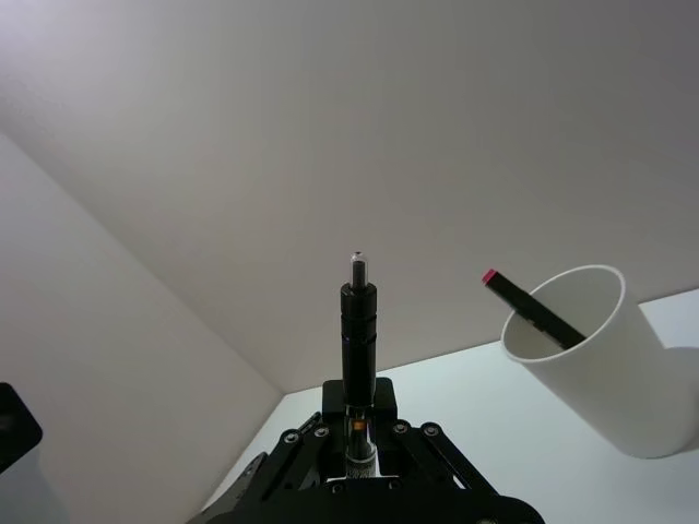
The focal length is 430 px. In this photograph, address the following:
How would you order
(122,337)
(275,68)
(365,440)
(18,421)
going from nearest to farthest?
(365,440) < (18,421) < (275,68) < (122,337)

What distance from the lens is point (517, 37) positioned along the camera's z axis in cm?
31.7

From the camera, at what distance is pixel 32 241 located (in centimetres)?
71.7

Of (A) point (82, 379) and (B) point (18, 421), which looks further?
(A) point (82, 379)

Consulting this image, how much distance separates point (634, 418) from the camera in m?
0.27

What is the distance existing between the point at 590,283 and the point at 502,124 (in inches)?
5.92

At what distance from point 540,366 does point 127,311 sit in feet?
2.38

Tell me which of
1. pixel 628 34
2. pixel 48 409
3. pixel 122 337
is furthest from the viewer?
pixel 122 337

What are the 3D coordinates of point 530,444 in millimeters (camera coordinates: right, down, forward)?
(164, 164, 382)

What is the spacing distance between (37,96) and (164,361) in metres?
0.49

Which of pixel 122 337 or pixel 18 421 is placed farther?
pixel 122 337

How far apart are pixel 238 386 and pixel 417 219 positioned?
57.5 centimetres

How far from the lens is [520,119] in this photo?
1.162 ft

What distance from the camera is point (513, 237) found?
0.43m

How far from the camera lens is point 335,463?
0.14 meters

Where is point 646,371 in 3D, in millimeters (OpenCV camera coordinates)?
(180, 66, 256)

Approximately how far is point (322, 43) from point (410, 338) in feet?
1.31

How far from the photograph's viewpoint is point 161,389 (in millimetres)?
772

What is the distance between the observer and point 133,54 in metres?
0.51

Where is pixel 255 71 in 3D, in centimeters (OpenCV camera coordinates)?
(-9.6, -20.1, 45.1)

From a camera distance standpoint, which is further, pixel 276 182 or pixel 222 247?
pixel 222 247

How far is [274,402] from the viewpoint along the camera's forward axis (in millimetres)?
909

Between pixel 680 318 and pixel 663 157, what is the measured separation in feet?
0.46
